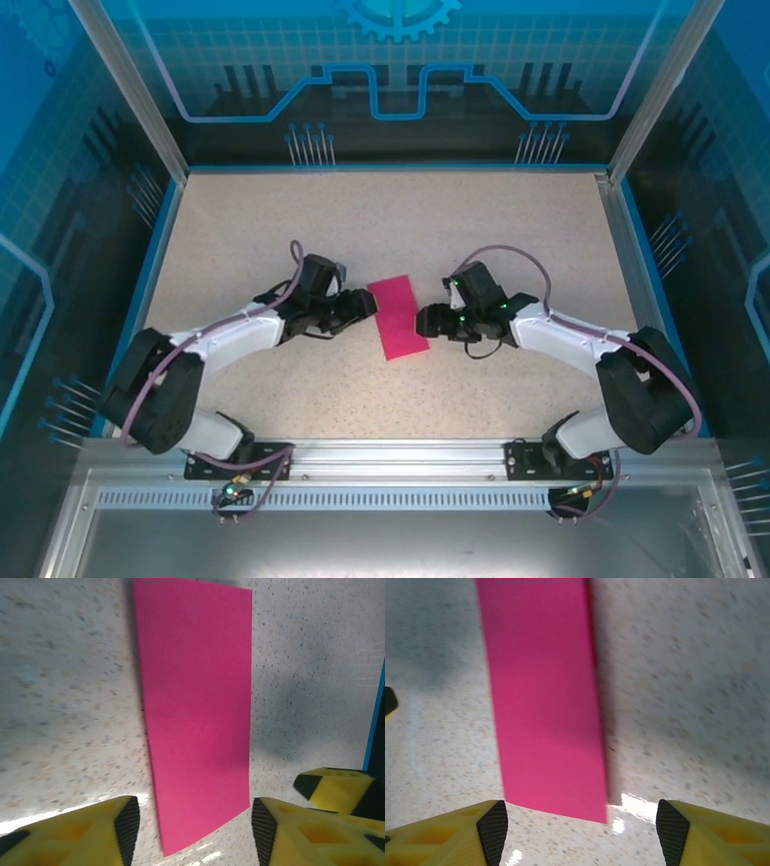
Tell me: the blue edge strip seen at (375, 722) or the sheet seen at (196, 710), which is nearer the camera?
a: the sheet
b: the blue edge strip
a
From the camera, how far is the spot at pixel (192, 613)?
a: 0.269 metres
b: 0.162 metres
b
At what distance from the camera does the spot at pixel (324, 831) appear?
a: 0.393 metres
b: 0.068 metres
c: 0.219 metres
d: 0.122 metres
b
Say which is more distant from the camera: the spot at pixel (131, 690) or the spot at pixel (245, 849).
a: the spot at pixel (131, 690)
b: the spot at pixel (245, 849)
b
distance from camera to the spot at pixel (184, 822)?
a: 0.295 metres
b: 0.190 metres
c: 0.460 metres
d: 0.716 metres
b
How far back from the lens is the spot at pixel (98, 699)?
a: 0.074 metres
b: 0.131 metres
b
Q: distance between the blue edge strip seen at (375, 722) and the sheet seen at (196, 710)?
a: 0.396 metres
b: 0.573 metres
b
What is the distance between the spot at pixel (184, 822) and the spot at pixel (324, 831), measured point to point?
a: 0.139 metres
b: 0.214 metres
a
